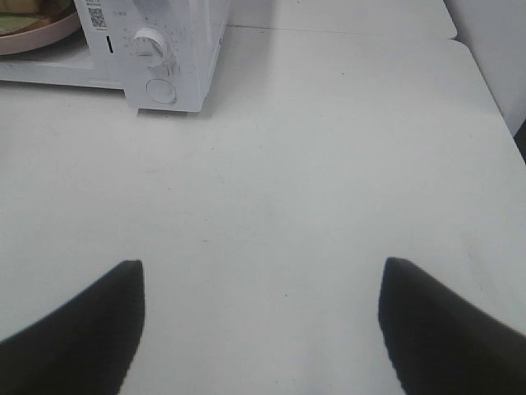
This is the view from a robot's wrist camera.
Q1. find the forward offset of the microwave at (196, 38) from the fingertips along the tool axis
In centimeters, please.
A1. 37.8 cm.

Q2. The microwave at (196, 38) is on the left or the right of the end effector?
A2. Left.

